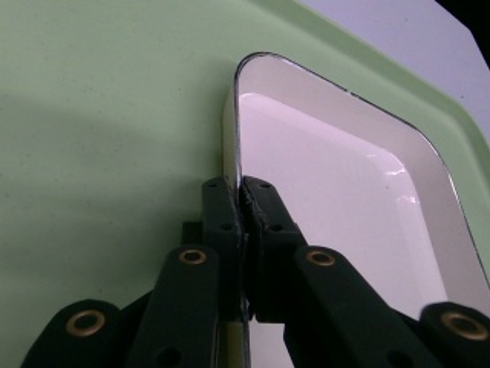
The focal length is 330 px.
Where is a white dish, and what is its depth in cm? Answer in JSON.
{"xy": [348, 190], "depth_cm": 16.9}
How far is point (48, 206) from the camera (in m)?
0.093
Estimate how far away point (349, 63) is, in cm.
22.2
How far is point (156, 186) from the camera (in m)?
0.113
